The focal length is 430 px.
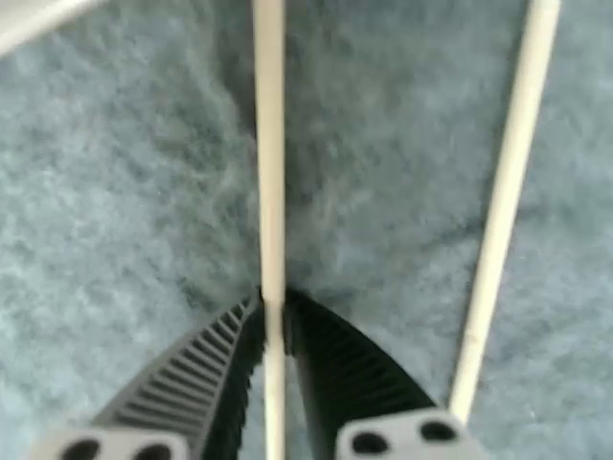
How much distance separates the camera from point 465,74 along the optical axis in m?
0.094

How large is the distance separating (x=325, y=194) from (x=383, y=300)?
0.112 ft

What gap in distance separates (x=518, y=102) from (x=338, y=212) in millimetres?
47

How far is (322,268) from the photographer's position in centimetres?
11.3

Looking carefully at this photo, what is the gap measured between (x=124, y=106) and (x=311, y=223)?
51 millimetres

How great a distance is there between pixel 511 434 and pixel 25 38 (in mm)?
167

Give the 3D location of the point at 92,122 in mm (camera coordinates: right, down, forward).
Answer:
(-49, -25, 100)

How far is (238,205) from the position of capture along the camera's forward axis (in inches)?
4.19

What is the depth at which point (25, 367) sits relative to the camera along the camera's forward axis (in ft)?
0.422

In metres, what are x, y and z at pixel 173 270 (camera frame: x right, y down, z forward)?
(-0.035, 0.011, 0.114)

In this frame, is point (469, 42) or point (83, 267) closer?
point (469, 42)

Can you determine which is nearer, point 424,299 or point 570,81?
point 570,81

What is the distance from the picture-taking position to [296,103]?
0.319 feet

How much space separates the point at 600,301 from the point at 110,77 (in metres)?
0.135

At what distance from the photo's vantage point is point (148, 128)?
10.0 cm

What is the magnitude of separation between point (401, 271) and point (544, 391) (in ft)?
0.198

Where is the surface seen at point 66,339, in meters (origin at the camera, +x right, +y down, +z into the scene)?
(-0.068, 0.031, 0.124)

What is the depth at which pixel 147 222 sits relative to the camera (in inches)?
4.29

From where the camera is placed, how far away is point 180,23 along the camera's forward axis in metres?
0.091

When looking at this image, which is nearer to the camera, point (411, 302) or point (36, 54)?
point (36, 54)

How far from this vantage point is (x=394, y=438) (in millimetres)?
71
